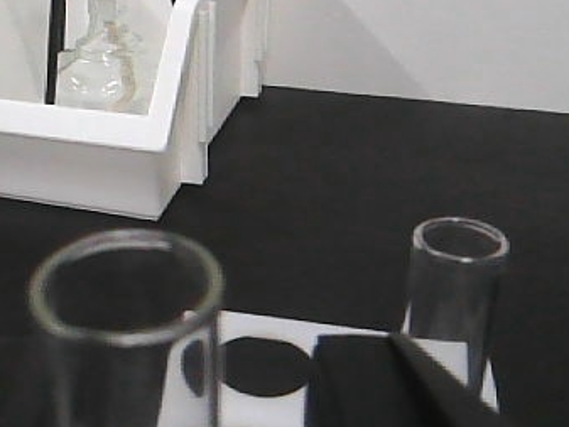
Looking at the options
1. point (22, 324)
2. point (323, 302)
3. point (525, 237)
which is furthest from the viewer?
point (525, 237)

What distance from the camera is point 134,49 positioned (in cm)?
49.1

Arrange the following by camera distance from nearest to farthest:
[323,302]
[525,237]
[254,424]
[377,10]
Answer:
[254,424] < [323,302] < [525,237] < [377,10]

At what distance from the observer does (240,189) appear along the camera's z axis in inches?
18.38

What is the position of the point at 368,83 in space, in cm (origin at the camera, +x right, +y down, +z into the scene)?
(5.9, -9.2, 59.6)

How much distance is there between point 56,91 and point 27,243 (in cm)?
9.8

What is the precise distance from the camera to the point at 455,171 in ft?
1.641

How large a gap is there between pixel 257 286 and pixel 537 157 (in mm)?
219

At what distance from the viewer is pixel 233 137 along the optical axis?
52.8cm

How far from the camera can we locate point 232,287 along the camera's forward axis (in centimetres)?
38.6

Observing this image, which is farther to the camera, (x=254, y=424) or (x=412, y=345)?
(x=254, y=424)

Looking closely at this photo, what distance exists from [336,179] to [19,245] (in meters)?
0.183

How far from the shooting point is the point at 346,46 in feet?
1.926

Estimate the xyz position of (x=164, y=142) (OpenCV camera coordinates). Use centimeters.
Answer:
(-5.6, -3.3, 38.5)

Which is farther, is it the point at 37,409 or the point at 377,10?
the point at 377,10

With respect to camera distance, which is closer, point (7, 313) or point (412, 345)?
point (412, 345)

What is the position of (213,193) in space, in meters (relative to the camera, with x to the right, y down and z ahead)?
(-0.039, -0.011, 0.461)

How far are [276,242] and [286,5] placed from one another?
0.225 meters

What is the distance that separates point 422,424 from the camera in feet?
0.309

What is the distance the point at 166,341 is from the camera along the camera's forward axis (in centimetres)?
8.9

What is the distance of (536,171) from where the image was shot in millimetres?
505

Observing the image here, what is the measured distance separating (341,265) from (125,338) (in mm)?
325
